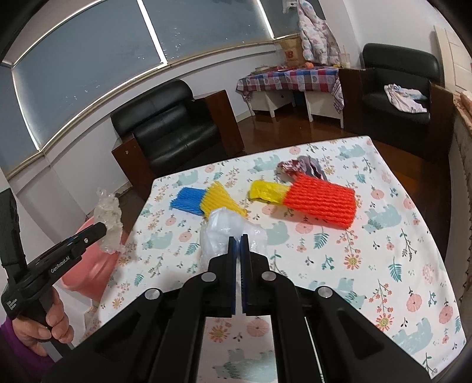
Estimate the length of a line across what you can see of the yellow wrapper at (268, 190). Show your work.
Physical span ≈ 3.1 cm
Opposite edges: (266, 202), (270, 182)
Span in pixels = √((270 - 266)² + (202 - 182)²) = 20 px
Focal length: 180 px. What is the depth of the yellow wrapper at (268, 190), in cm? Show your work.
Distance = focal length × physical span / span in pixels = 180 × 3.1 / 20 = 27.9 cm
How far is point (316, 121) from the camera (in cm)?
157.1
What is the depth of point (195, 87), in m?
1.688
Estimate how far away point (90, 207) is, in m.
1.541
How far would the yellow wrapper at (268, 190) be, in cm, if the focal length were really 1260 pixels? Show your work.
Distance = focal length × physical span / span in pixels = 1260 × 3.1 / 20 = 195.3 cm
